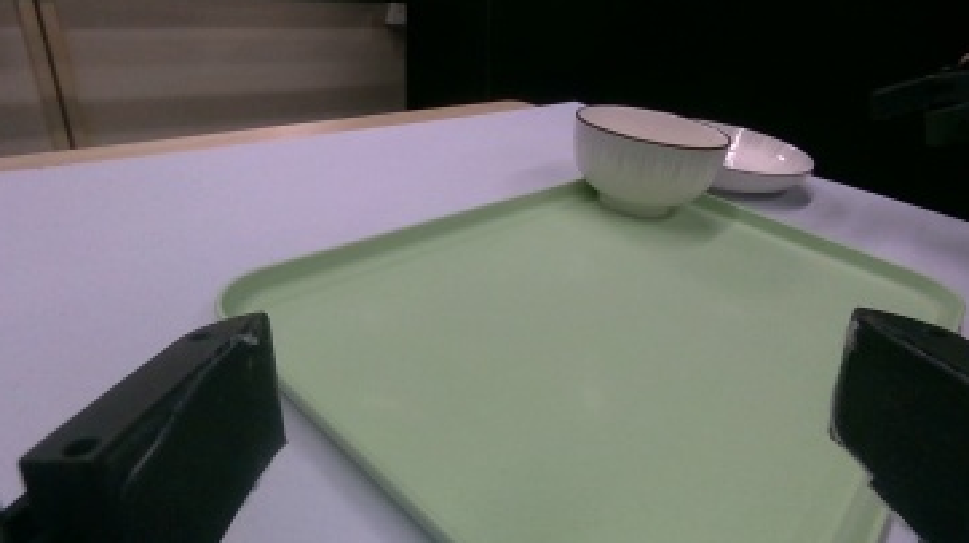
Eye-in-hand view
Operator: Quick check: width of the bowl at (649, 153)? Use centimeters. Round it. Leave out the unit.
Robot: 10
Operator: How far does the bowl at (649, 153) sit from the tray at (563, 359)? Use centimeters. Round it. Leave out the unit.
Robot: 19
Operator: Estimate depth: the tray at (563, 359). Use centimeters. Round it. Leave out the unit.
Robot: 27
